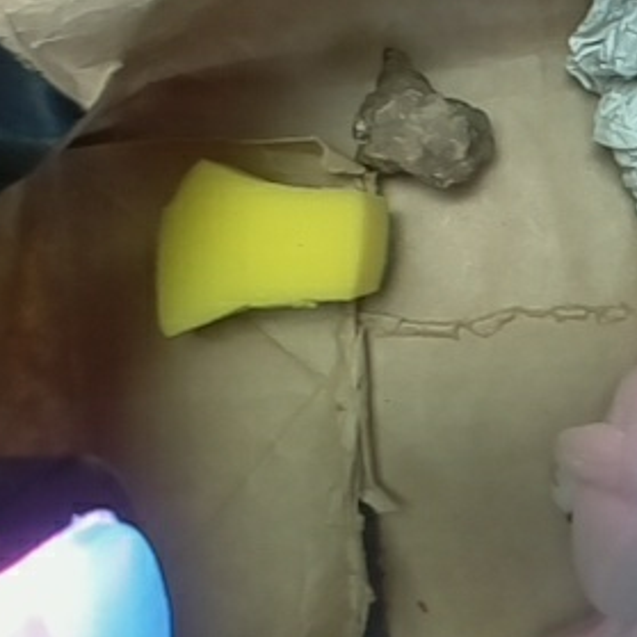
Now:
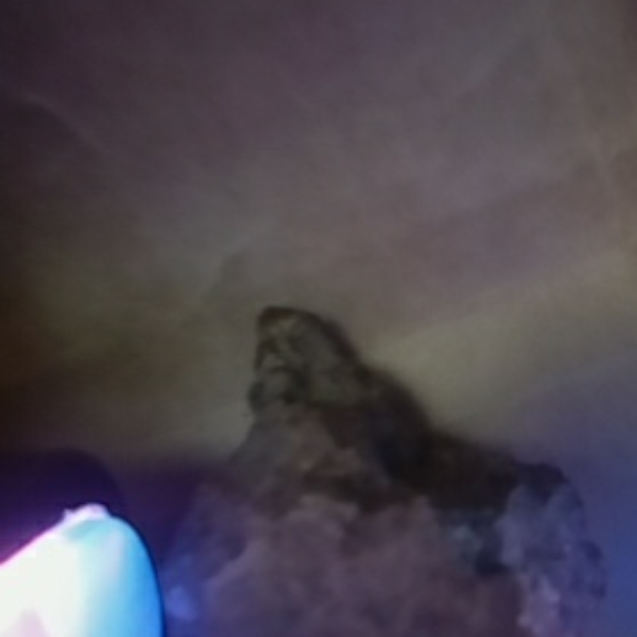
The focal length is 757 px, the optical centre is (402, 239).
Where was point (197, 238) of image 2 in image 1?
[378, 12]
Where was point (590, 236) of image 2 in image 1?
[522, 46]
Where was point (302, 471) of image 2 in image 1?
[409, 87]
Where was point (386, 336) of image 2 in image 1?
[437, 67]
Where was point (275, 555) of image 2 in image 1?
[398, 106]
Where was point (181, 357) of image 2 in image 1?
[359, 57]
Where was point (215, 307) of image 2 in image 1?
[376, 41]
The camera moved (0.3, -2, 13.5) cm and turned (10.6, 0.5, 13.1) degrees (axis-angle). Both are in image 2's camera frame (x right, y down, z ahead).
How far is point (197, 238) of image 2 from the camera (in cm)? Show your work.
In image 1: (378, 12)
Lens distortion: small
With the camera's turn undone = (378, 12) rotated by (-10.6, -0.5, -13.1) degrees = (339, 168)
Disparity in x = 339 - 197 = 142 px
Pixels from centre = 339 - 402 = -63 px
Depth = (focal length * move right - pixels from centre * move ahead) / disparity = (757 * 0.3 - (-63) * 13.5) / 142 = (227.1 - (-850.5)) / 142 = 1077.6 / 142 = 7.6 cm
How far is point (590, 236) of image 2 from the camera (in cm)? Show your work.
In image 1: (522, 46)
Lens distortion: small
With the camera's turn undone = (522, 46) rotated by (-10.6, -0.5, -13.1) degrees = (482, 169)
Disparity in x = 482 - 590 = -108 px
Pixels from centre = 482 - 402 = 80 px
Depth = (focal length * move right - pixels from centre * move ahead) / disparity = (757 * 0.3 - 80 * 13.5) / (-108) = (227.1 - 1080) / (-108) = -852.9 / (-108) = 7.9 cm
